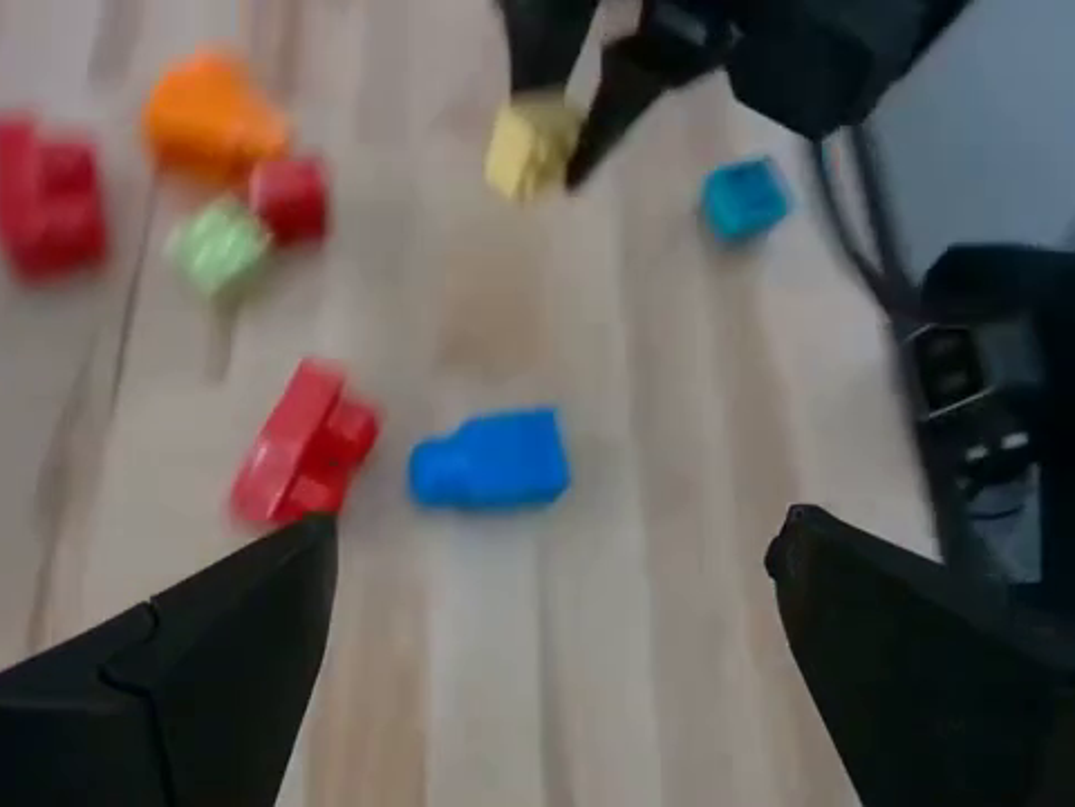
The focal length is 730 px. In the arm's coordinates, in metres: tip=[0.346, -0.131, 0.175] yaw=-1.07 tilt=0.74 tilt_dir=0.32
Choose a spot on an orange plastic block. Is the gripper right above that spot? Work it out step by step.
Orange plastic block: at (216, 124)
Where the gripper would land: (440, 634)
Gap right in the image ≈ -0.107 m
Gap up in the image ≈ 0.211 m
Image right, in the arm's axes = (cos(yaw), sin(yaw)) = (cos(-1.07), sin(-1.07)) = (0.480, -0.877)
Image up, in the arm's axes = (-sin(yaw), cos(yaw)) = (0.877, 0.480)
Move = gap right × image right + gap up × image up = -0.107 × (0.480, -0.877) + 0.211 × (0.877, 0.480) = (0.134, 0.195) m
Target = tip + move = (0.346, -0.131) + (0.134, 0.195) = (0.480, 0.064) m
Distance to move = √(0.134² + 0.195²) = 0.237 m
Lined up (within 0.02 m)? 0.237 ≥ 0.02, so no
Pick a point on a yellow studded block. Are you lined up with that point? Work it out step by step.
Yellow studded block: at (538, 124)
Where the gripper would land: (440, 634)
Gap right in the image ≈ 0.024 m
Gap up in the image ≈ 0.176 m
Image right, in the arm's axes = (cos(yaw), sin(yaw)) = (cos(-1.07), sin(-1.07)) = (0.480, -0.877)
Image up, in the arm's axes = (-sin(yaw), cos(yaw)) = (0.877, 0.480)
Move = gap right × image right + gap up × image up = 0.024 × (0.480, -0.877) + 0.176 × (0.877, 0.480) = (0.166, 0.063) m
Target = tip + move = (0.346, -0.131) + (0.166, 0.063) = (0.512, -0.068) m
Distance to move = √(0.166² + 0.063²) = 0.178 m
Lined up (within 0.02 m)? 0.178 ≥ 0.02, so no
